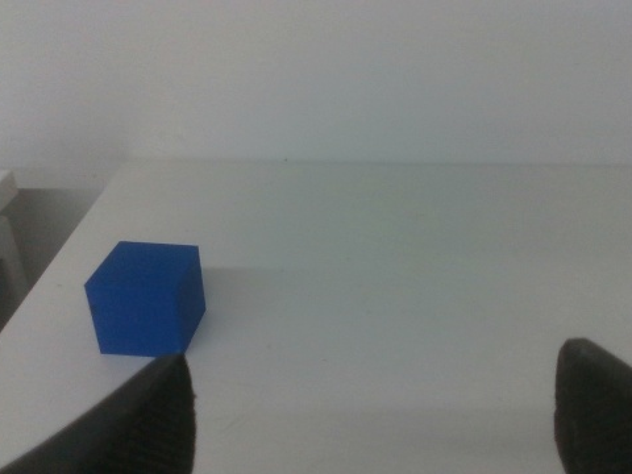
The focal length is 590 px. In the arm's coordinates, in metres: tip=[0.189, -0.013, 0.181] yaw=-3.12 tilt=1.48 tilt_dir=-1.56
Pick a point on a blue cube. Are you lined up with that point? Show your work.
Blue cube: pixel (145, 282)
Spot straight below the gripper: below the image
Gap right in the image ≈ -0.124 m
Gap up in the image ≈ 0.207 m
Image right, in the arm's axes = (cos(yaw), sin(yaw)) = (cos(-3.12), sin(-3.12)) = (-1.000, -0.022)
Image up, in the arm's axes = (-sin(yaw), cos(yaw)) = (0.022, -1.000)
Move = gap right × image right + gap up × image up = -0.124 × (-1.000, -0.022) + 0.207 × (0.022, -1.000) = (0.129, -0.204) m
Target = tip + move = (0.189, -0.013) + (0.129, -0.204) = (0.318, -0.217) m
Distance to move = √(0.129² + (-0.204)²) = 0.241 m
Lined up (within 0.02 m)? 0.241 ≥ 0.02, so no
